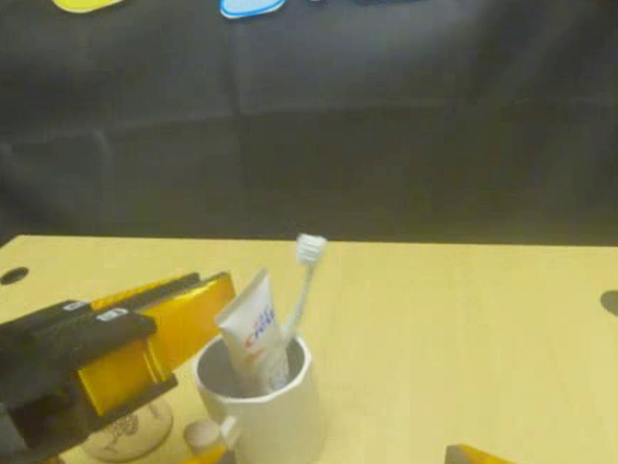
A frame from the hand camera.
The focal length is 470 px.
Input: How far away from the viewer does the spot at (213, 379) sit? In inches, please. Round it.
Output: 11 in
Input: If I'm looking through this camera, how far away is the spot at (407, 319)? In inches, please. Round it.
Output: 17 in
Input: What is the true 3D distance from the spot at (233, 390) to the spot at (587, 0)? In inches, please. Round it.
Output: 26 in
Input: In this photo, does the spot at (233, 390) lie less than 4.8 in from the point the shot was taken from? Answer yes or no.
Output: no
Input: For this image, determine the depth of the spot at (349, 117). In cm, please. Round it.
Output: 60 cm
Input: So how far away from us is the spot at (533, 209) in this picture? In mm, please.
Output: 596 mm
